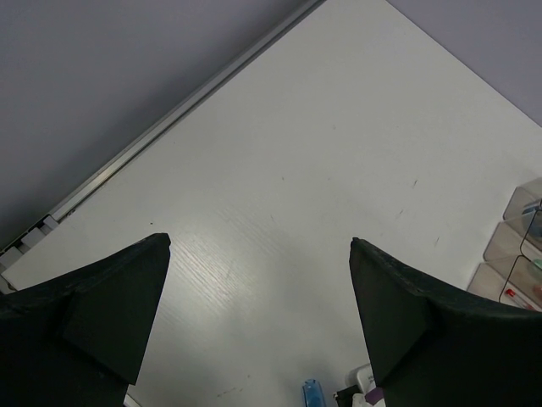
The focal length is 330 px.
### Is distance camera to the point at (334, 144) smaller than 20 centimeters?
No

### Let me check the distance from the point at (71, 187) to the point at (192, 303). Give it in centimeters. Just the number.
20.8

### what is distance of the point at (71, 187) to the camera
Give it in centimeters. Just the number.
40.6

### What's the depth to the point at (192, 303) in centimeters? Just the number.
37.3

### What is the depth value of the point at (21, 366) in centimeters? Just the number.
6.4

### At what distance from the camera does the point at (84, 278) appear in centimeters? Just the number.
9.2

